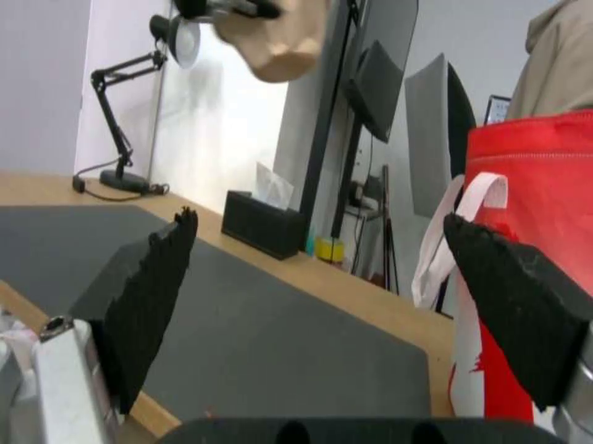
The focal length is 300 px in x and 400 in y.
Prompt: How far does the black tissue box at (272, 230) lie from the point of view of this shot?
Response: 80 centimetres or so.

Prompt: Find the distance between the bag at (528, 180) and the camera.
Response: Approximately 23 centimetres.

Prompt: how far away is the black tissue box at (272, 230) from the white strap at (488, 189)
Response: approx 60 centimetres

